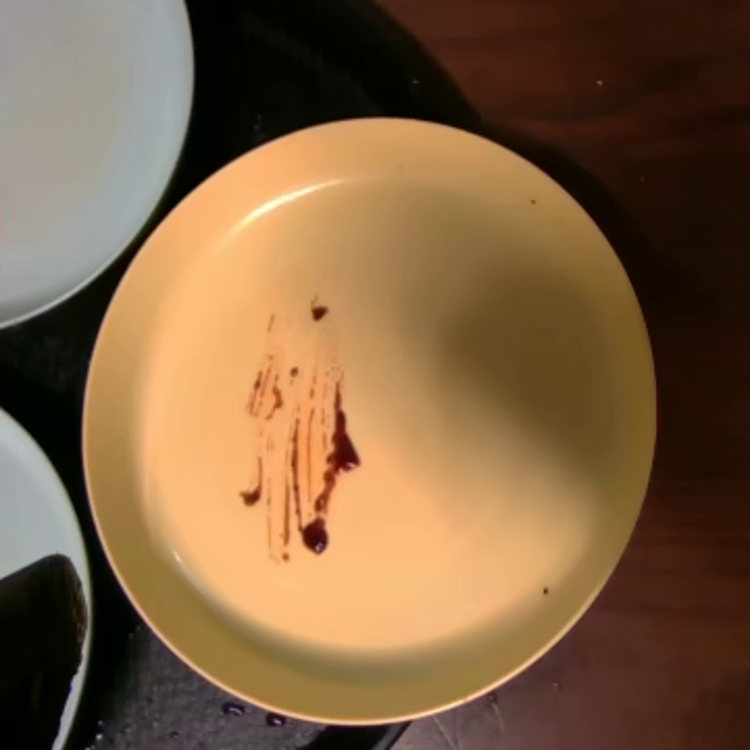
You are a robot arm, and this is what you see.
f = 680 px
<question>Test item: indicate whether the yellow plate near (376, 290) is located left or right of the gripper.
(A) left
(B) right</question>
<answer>A</answer>
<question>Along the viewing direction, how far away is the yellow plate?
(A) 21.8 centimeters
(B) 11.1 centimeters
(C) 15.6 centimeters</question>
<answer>A</answer>
